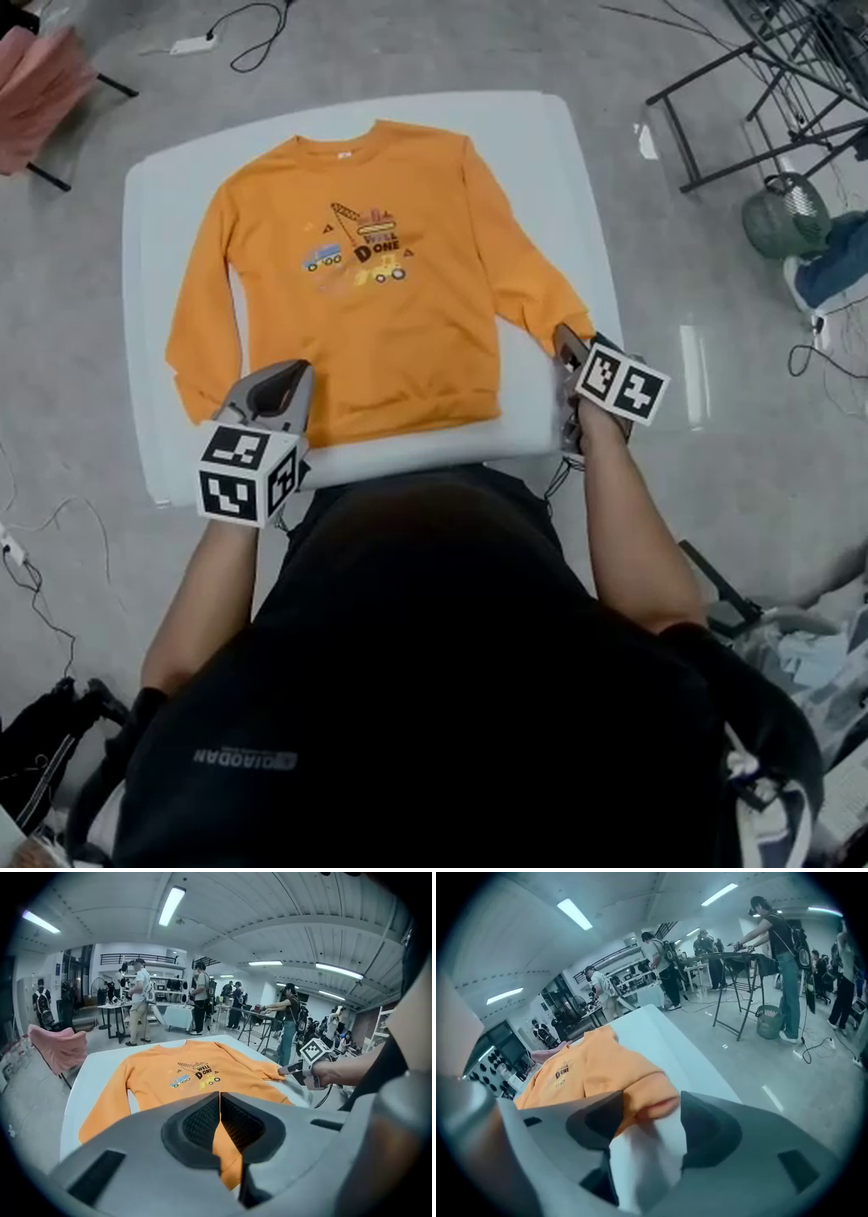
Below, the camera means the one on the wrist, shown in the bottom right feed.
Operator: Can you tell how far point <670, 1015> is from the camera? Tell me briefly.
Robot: 2.13 meters from the camera.
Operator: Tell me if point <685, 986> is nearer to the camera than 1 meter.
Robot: no
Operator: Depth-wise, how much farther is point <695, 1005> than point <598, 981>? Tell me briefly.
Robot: Approximately 0.50 meters.
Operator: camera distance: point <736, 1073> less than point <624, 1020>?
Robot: no
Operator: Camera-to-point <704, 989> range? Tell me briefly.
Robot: About 2.72 meters from the camera.
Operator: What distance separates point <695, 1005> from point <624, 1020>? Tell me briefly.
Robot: My estimate is 2.15 meters.
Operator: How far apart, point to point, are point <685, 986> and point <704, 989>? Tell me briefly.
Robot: Somewhere around 0.72 meters.
